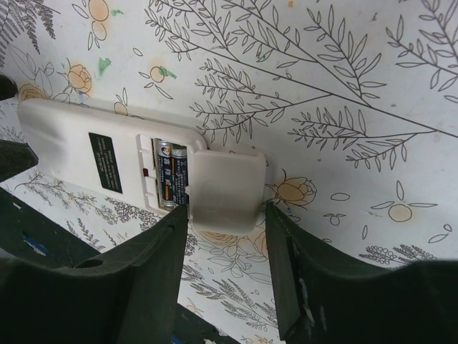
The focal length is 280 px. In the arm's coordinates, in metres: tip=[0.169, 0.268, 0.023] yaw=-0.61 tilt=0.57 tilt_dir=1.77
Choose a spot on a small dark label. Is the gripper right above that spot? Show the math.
Small dark label: at (102, 143)
Spot straight below the gripper: (226, 211)
Gap right in the image ≈ -0.072 m
Gap up in the image ≈ 0.030 m
Image right, in the arm's axes = (cos(yaw), sin(yaw)) = (cos(-0.61), sin(-0.61)) = (0.820, -0.573)
Image up, in the arm's axes = (-sin(yaw), cos(yaw)) = (0.573, 0.820)
Move = gap right × image right + gap up × image up = -0.072 × (0.820, -0.573) + 0.030 × (0.573, 0.820) = (-0.042, 0.066) m
New position = tip + move = (0.169, 0.268) + (-0.042, 0.066) = (0.127, 0.334) m
Length of the move = √((-0.042)² + 0.066²) = 0.078 m
Lined up (within 0.02 m)? 0.078 ≥ 0.02, so no
